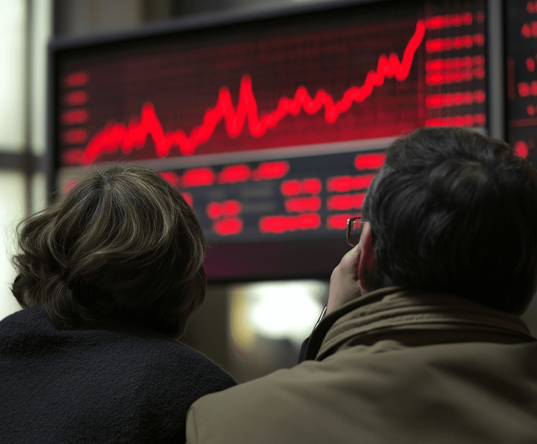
Operator: Give me the range from the camera to the tan jacket collar. Tell me briefly.
Robot: The tan jacket collar sits 869 mm from the camera.
